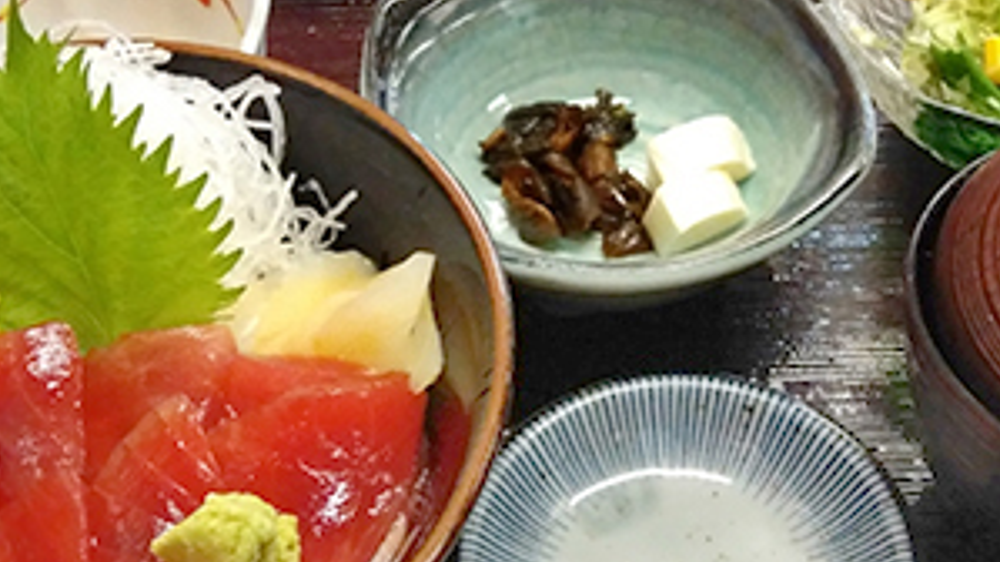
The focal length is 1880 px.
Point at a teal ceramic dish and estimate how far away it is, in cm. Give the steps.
Position in the image: (657, 68)
Edges: (362, 55), (871, 128)
Size in the image = √((871 − 362)² + (128 − 55)²) = 514 px
True size ≈ 13.7 cm
Distance from the camera = focal length × true size / size in the image = 1880 × 13.7 / 514 = 50.1 cm
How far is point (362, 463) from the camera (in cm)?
38.7
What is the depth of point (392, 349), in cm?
40.5
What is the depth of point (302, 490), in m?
0.381
